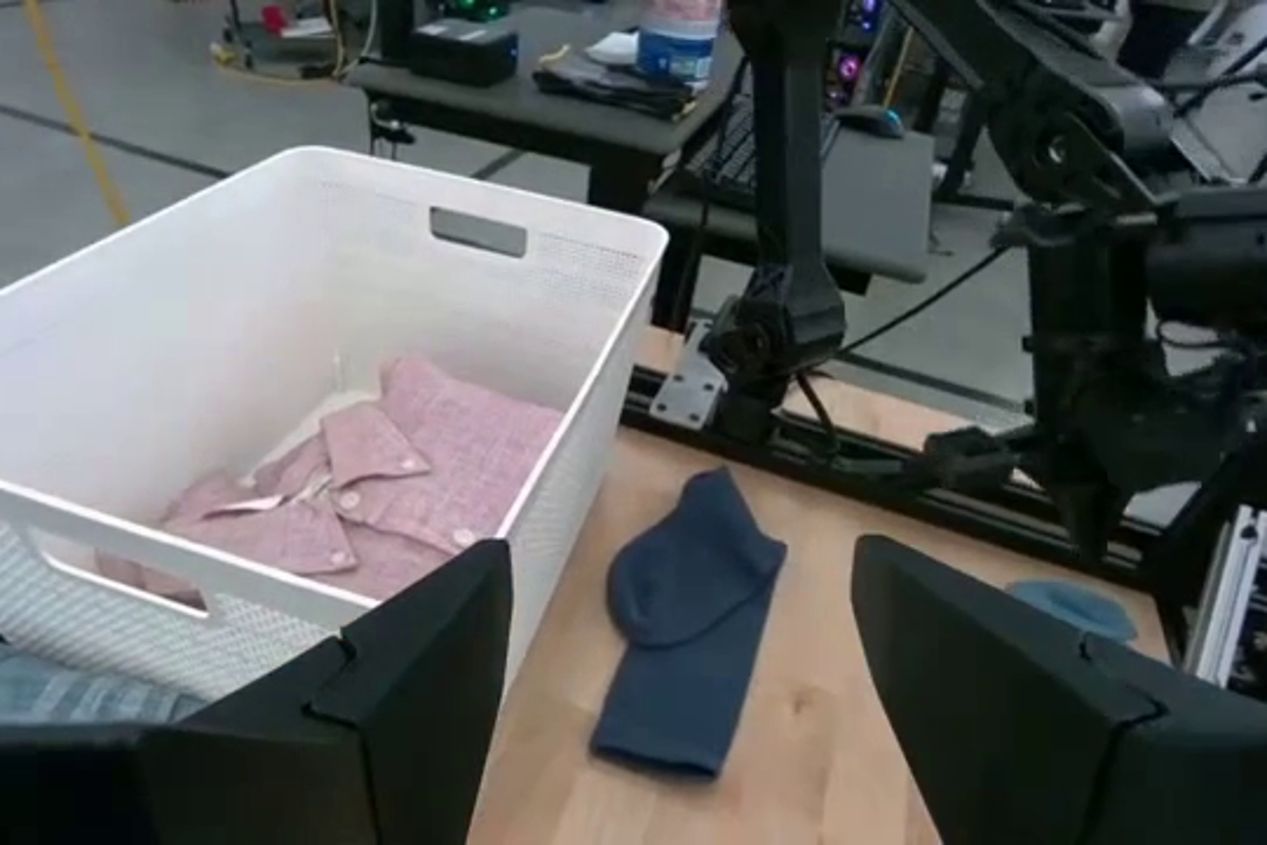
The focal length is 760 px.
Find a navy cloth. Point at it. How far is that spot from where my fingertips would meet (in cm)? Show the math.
Where the fingertips would meet: at (677, 563), depth ≈ 11.0 cm
Navy cloth: at (690, 583), depth ≈ 55.5 cm
Ahead = object depth - fingertip depth = 55.5 - 11.0 = 44.5 cm
Right of the fingertips ≈ 5.1 cm
Down from the fingertips ≈ 9.2 cm
Straight-line distance = sqrt(ahead^2 + right^2 + down^2) = sqrt(44.5^2 + 5.1^2 + 9.2^2) = 45.7 cm
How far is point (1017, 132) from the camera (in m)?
0.409
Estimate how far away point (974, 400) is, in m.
2.546
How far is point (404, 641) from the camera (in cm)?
7.3
